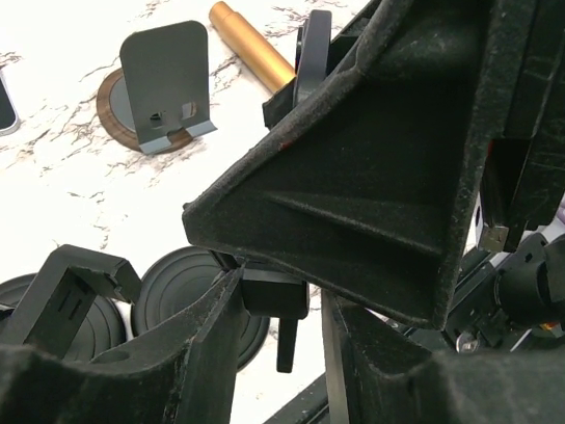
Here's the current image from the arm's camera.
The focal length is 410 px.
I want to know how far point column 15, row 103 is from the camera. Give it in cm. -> 35.5 centimetres
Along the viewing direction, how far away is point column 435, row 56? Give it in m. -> 0.065 metres
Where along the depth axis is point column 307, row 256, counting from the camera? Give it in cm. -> 11.5 centimetres
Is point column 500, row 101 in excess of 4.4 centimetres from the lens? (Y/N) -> Y
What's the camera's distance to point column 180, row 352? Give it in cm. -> 7.7 centimetres
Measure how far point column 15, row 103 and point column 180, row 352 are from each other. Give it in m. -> 0.366 metres
